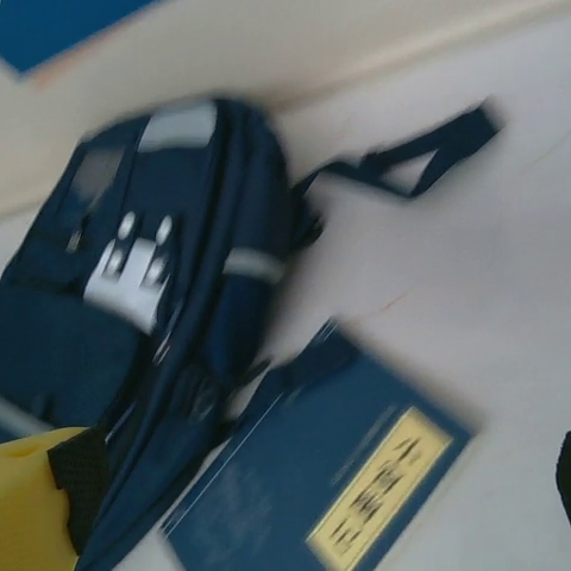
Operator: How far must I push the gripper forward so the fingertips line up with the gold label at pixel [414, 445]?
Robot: 12.7 cm
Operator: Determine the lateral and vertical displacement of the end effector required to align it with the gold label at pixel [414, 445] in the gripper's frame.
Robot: 4.8 cm to the right; 12.7 cm down
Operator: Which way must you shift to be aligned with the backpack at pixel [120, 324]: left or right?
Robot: left
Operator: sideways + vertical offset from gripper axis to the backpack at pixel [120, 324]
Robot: 15.8 cm to the left; 11.2 cm down
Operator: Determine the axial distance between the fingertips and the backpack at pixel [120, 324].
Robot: 23.0 cm
